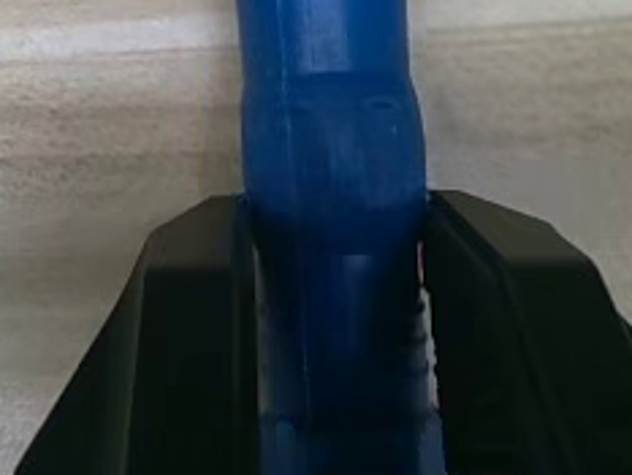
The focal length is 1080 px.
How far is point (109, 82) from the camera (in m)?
0.12
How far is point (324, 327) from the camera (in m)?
0.10
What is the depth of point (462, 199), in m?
0.10
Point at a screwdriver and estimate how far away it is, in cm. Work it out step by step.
Position in the image: (321, 126)
Endpoints: (245, 186), (424, 180)
Size in pixels = sqrt((424 - 245)^2 + (186 - 180)^2) = 179 px
True size: about 1.7 cm
Depth = focal length * true size / size in pixels = 1080 * 1.7 / 179 = 10.3 cm
